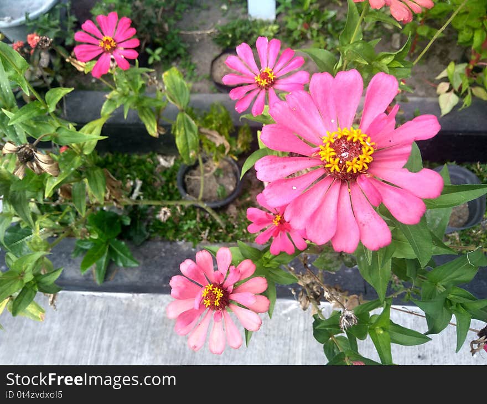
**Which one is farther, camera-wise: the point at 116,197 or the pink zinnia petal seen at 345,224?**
point at 116,197

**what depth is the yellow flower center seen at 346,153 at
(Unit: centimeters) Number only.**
27.9

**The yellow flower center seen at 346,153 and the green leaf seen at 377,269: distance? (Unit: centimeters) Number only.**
7.1

